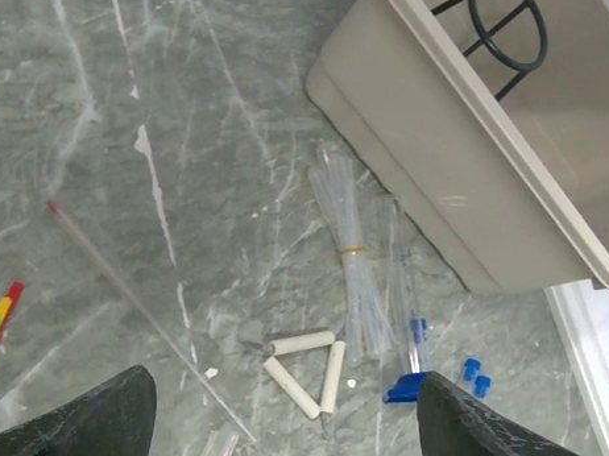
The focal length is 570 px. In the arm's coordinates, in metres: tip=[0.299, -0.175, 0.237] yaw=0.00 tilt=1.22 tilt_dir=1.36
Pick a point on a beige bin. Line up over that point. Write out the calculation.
Beige bin: pixel (533, 177)
Spot straight below the gripper: (106, 430)
Offset right in the image: about 0.219 m
Offset up in the image: about 0.160 m
Image right, in the arm's axes = (cos(yaw), sin(yaw)) = (cos(0.00), sin(0.00)) = (1.000, 0.000)
Image up, in the arm's axes = (-sin(yaw), cos(yaw)) = (0.000, 1.000)
Move = offset right * image right + offset up * image up = 0.219 * (1.000, 0.000) + 0.160 * (0.000, 1.000) = (0.219, 0.160) m
New position = tip + move = (0.299, -0.175) + (0.219, 0.160) = (0.518, -0.015) m
Length of the move = sqrt(0.219^2 + 0.160^2) = 0.271 m
Lined up to begin with (within 0.02 m)? 0.271 >= 0.02, so no
